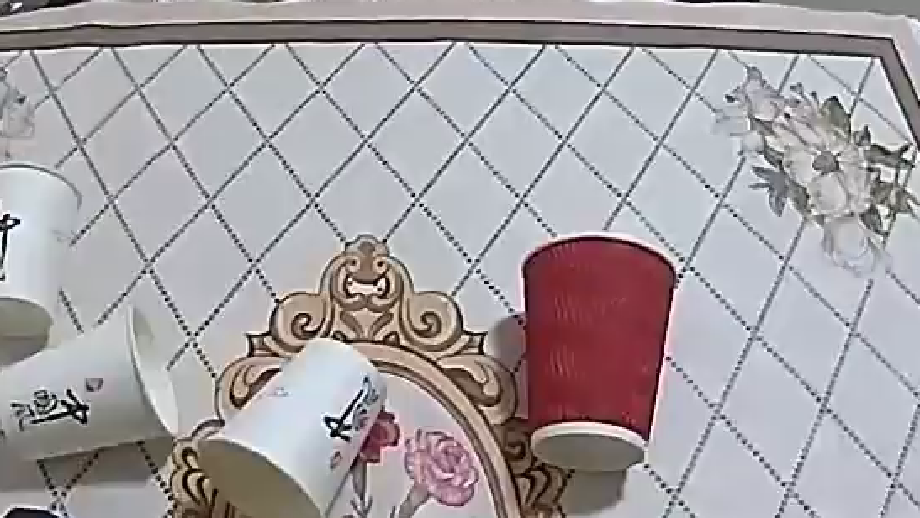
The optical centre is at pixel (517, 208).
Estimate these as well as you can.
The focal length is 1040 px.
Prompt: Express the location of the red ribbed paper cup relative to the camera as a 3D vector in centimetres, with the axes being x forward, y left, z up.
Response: 52.1, -4.1, -6.7

